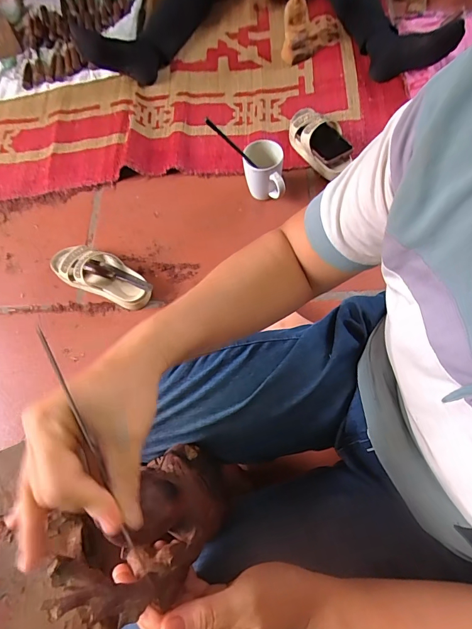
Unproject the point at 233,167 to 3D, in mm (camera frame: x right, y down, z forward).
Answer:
(-4, -350, 906)

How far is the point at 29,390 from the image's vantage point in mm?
725

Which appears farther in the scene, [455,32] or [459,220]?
[455,32]

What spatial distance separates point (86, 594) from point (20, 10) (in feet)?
4.880

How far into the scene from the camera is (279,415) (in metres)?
0.393

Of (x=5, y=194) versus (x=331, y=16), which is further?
(x=331, y=16)

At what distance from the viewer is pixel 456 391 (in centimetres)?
24.9

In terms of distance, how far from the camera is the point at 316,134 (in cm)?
84.5

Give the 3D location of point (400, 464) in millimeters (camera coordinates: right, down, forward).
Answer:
(166, 152, 354)

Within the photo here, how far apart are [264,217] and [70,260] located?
0.428 m

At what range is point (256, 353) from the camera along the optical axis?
0.406 metres

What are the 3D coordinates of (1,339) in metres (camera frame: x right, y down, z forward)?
(-0.481, 0.053, 0.782)

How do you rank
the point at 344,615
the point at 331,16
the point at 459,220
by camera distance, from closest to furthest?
1. the point at 459,220
2. the point at 344,615
3. the point at 331,16

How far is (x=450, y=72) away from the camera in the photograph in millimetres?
222

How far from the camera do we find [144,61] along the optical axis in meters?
1.122

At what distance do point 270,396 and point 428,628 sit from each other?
0.729 feet

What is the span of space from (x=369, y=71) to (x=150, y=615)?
3.848ft

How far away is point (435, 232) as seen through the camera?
9.49 inches

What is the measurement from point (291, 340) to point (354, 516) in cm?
19.7

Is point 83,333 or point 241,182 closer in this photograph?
point 83,333

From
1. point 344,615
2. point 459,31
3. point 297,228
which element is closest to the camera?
point 344,615

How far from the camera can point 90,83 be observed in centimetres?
109.2

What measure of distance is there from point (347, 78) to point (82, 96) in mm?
720
